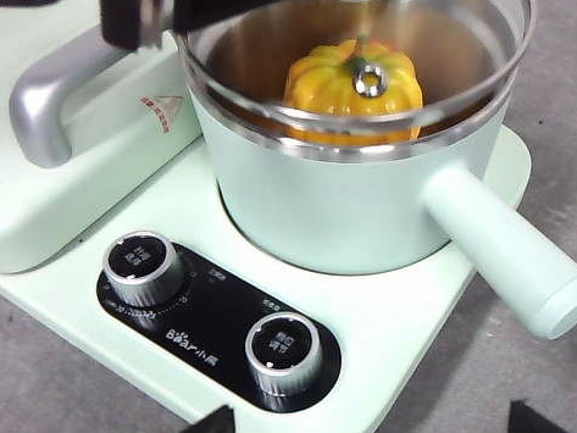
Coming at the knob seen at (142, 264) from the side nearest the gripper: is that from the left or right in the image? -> Right
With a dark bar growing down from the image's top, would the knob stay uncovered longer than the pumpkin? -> Yes
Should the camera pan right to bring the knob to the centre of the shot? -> No
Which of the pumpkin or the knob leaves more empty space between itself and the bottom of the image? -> The pumpkin
